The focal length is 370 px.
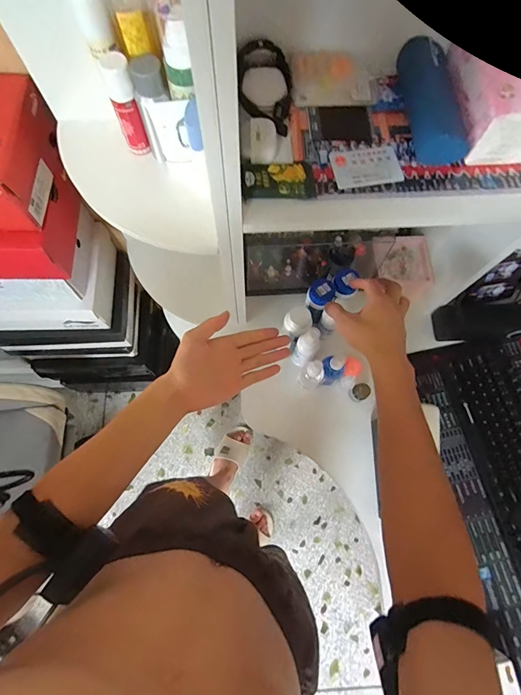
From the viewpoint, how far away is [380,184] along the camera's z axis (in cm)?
45.3

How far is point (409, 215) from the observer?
1.462 feet

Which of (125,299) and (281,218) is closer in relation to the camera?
(281,218)

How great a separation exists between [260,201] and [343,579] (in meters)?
1.36

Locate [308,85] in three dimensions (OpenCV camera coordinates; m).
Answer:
(0.064, -0.346, 0.482)

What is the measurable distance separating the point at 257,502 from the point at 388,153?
1.22 meters

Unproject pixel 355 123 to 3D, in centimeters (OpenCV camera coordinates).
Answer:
(12.5, -29.5, 48.1)

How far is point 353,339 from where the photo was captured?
0.47 m

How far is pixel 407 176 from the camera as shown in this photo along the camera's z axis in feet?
1.51

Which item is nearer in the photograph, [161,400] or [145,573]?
[145,573]

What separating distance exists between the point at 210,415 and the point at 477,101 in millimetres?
1242

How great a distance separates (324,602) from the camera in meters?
1.28

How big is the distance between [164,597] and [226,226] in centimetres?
38.9

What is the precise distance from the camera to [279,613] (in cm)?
42.5

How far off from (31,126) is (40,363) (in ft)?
2.57

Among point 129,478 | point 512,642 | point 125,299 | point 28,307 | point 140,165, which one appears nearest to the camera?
point 129,478

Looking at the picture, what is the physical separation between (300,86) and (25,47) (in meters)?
0.34

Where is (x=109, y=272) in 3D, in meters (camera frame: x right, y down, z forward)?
(-0.379, -0.187, 0.916)

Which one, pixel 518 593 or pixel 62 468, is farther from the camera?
pixel 518 593

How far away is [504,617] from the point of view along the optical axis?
0.61m

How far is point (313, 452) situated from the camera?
2.397ft

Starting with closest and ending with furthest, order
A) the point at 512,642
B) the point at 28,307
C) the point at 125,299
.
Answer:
1. the point at 512,642
2. the point at 28,307
3. the point at 125,299

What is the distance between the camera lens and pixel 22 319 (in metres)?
0.87
